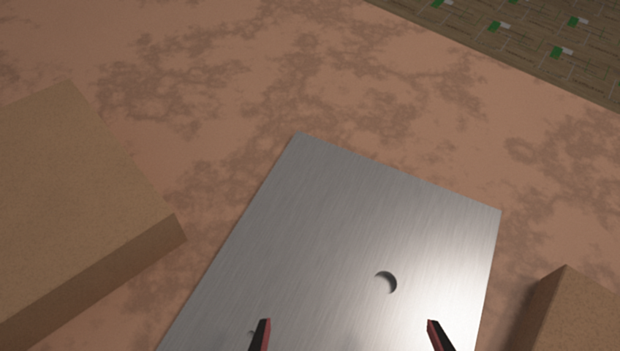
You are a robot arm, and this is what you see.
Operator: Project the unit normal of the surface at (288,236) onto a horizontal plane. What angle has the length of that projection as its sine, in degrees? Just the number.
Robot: 0
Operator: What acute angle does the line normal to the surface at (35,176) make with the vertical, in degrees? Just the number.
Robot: 0
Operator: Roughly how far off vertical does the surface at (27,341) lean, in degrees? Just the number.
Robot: 0
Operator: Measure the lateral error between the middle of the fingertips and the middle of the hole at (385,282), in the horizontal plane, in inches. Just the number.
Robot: 1.8
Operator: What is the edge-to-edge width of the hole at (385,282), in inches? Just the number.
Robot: 0.5
